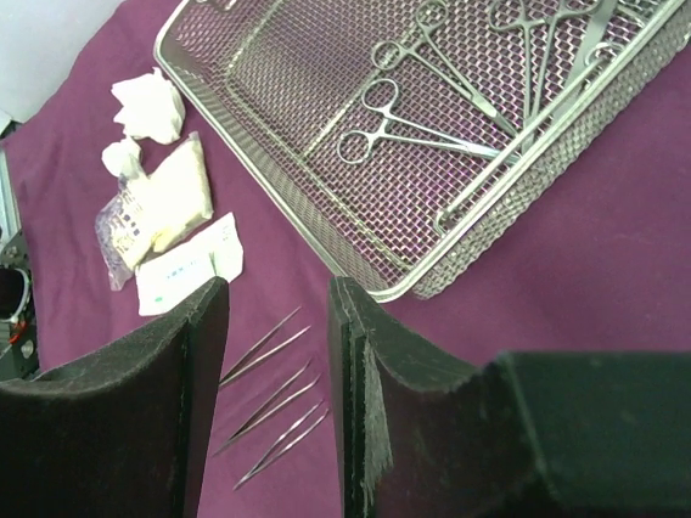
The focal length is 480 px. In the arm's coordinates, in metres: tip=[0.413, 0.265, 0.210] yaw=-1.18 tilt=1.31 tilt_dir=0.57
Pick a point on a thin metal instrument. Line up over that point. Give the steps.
Thin metal instrument: pixel (268, 457)
Spot straight below the gripper: (449, 349)
Offset right in the image ≈ -0.140 m
Offset up in the image ≈ -0.067 m
Image right, in the arm's axes = (cos(yaw), sin(yaw)) = (cos(-1.18), sin(-1.18)) = (0.381, -0.925)
Image up, in the arm's axes = (-sin(yaw), cos(yaw)) = (0.925, 0.381)
Move = offset right · image right + offset up · image up = -0.140 · (0.381, -0.925) + (-0.067) · (0.925, 0.381) = (-0.115, 0.104) m
New position = tip + move = (0.413, 0.265) + (-0.115, 0.104) = (0.298, 0.369) m
Length of the move = √((-0.115)² + 0.104²) = 0.155 m
Lined up before the move (within 0.02 m)? 0.155 ≥ 0.02, so no
